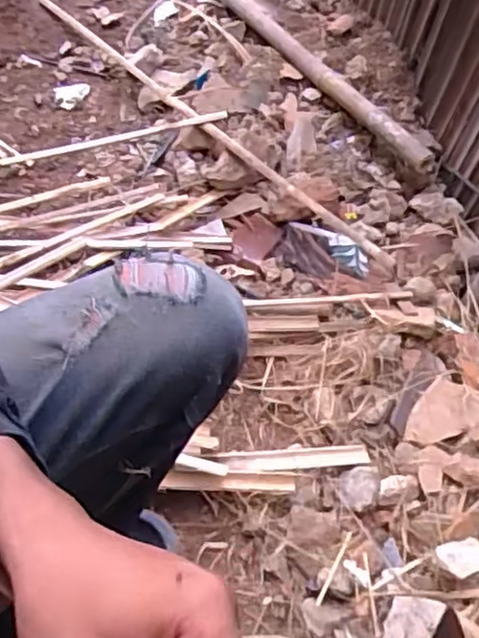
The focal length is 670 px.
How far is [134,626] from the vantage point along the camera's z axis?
0.878ft

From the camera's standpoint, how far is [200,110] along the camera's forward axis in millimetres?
1153

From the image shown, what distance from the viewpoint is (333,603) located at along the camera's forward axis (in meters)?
0.783

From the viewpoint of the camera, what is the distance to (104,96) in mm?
1260

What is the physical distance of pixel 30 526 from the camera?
30.3 cm

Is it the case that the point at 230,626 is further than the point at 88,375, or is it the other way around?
the point at 88,375

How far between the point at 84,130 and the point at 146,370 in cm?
87.7

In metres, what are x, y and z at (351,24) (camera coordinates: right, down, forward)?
(0.213, -0.561, 1.242)

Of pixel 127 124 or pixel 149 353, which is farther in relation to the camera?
pixel 127 124

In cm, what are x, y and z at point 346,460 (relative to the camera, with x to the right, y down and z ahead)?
(13.1, 17.3, 84.9)

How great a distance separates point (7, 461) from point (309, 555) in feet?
1.808

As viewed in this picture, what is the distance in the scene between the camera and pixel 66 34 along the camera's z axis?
1342 mm

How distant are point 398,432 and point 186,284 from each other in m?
0.496

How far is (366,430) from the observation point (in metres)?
0.871

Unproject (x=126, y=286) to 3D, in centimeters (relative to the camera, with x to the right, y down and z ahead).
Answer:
(-7.8, -2.2, 46.0)

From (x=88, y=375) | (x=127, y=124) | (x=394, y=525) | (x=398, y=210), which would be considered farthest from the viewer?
(x=127, y=124)

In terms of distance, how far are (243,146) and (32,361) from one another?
0.739 m

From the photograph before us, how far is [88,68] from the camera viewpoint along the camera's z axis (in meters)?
1.288

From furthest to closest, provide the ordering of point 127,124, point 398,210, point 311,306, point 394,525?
point 127,124, point 398,210, point 311,306, point 394,525

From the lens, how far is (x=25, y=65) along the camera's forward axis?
4.264 feet

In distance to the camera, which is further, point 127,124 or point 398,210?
point 127,124

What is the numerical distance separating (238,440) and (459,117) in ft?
2.030

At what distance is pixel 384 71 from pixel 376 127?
16.0 cm
